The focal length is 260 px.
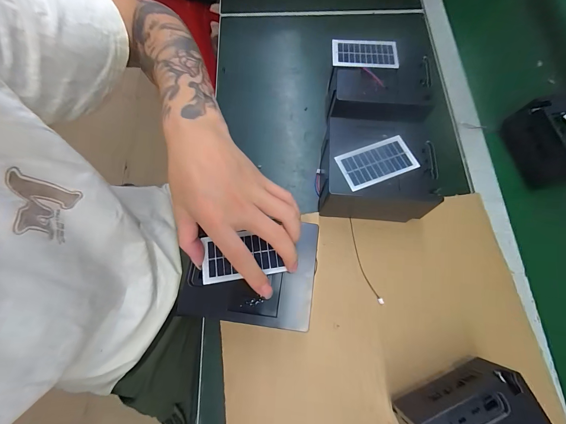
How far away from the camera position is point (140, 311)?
0.447 metres

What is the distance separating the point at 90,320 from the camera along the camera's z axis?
0.363 meters

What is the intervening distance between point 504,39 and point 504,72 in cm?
8.3

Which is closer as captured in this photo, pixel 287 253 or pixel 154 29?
pixel 287 253

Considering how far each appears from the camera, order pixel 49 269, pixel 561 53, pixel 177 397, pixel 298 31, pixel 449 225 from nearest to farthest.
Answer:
pixel 49 269
pixel 449 225
pixel 177 397
pixel 298 31
pixel 561 53

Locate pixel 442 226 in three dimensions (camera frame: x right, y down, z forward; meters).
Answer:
(0.235, 0.021, 0.375)

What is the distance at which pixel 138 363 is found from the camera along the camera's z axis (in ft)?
1.494

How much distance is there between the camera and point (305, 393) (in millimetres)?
333

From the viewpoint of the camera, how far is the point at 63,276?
31.2cm

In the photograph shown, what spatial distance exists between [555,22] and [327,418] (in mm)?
951

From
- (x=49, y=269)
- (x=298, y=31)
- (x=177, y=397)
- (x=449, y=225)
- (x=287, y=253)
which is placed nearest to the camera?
(x=287, y=253)

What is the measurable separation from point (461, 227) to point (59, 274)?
534 mm

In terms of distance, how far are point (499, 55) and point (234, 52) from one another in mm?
700

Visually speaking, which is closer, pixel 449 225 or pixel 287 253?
pixel 287 253

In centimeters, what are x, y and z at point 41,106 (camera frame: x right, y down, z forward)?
(-25.7, -11.3, 27.4)

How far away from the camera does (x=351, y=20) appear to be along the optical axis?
0.494m

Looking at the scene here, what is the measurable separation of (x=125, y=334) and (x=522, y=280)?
24.41 inches

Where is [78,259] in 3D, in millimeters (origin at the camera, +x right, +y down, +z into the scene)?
(-264, 61, 332)

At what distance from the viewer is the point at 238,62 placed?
463mm

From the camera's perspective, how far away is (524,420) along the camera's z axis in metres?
0.239

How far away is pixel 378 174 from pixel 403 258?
141 millimetres

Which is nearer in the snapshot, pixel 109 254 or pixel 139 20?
pixel 139 20

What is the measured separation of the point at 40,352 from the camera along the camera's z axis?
30.2cm
